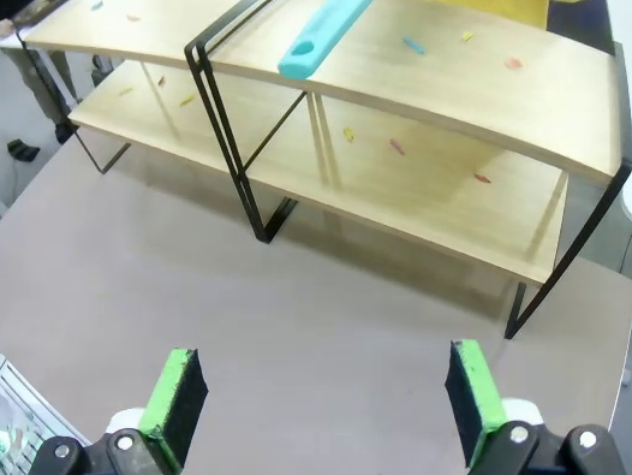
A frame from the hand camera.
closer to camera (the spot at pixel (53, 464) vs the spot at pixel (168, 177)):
the spot at pixel (53, 464)
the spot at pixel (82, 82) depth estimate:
2.25 metres
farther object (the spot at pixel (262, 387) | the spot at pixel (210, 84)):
the spot at pixel (262, 387)
